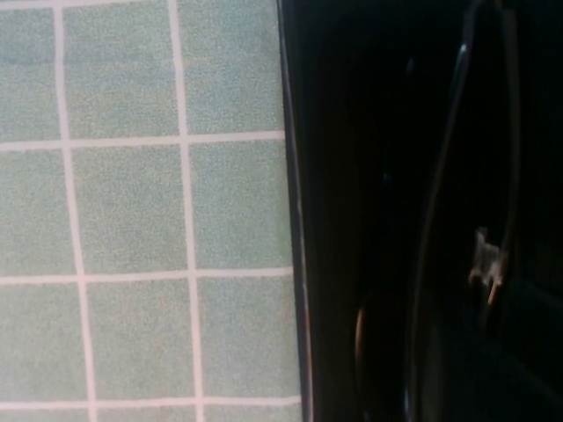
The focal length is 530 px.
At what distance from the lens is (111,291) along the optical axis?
0.195m

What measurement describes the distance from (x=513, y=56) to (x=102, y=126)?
13.1cm

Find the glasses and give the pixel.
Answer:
(487, 262)

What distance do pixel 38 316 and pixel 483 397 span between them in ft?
0.559

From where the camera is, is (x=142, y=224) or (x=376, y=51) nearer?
(x=376, y=51)

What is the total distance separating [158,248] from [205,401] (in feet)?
0.195

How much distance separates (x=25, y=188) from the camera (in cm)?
19.1

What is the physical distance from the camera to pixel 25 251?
19.4 centimetres

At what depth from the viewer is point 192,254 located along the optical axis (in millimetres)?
192

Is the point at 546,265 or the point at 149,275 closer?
the point at 546,265

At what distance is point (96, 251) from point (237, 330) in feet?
0.191

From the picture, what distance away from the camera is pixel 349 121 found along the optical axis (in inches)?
6.07

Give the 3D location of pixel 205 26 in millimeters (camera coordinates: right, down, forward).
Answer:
(-25, -66, 182)

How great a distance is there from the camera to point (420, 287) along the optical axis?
155 millimetres

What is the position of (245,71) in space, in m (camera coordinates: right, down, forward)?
(-0.012, -0.052, 0.183)

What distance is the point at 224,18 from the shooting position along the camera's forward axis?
18.2 centimetres

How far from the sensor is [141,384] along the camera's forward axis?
19.9 cm
